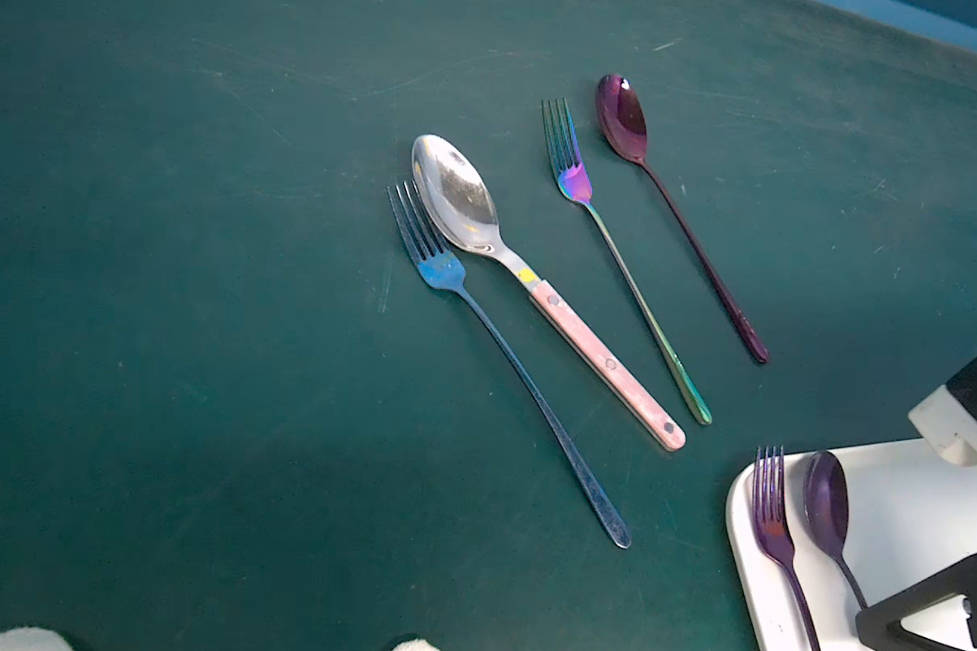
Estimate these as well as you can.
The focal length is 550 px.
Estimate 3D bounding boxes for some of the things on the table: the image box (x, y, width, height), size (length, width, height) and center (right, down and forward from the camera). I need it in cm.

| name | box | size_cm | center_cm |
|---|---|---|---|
| silver spoon | [412, 135, 273, 316] | [20.2, 2.9, 2.7] | [3.5, -1.2, 29.8] |

